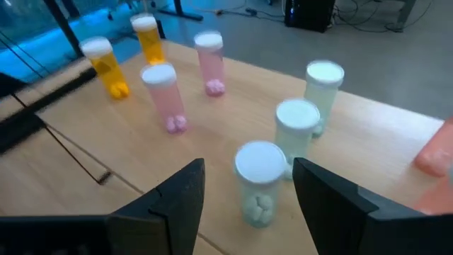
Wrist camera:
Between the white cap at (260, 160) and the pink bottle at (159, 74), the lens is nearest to the white cap.
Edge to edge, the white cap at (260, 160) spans 25 mm.
